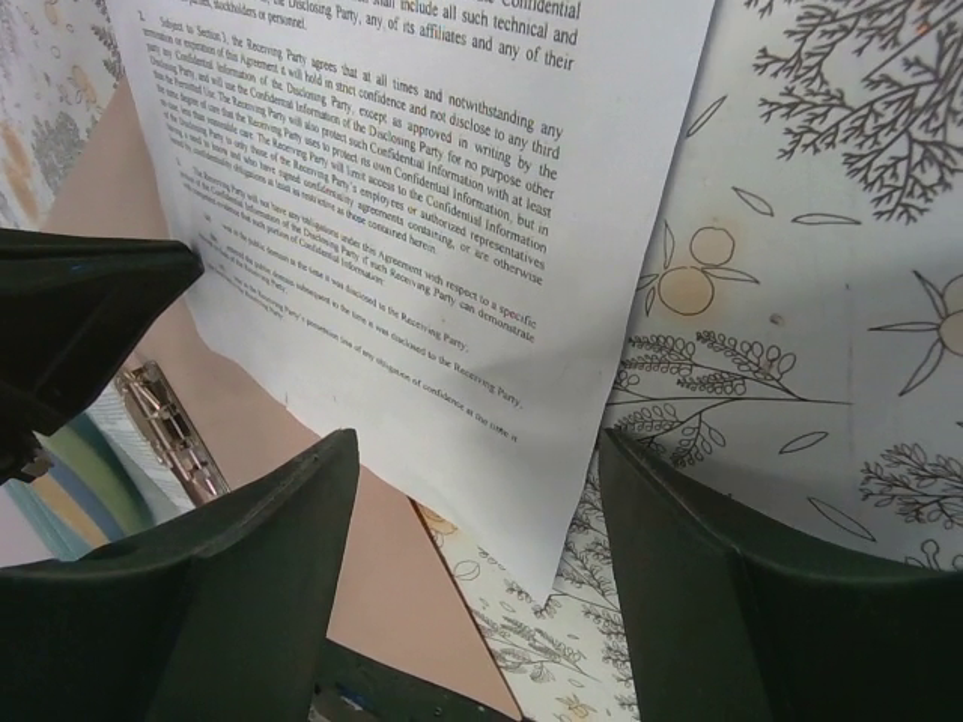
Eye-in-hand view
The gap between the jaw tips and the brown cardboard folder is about 7.1in.
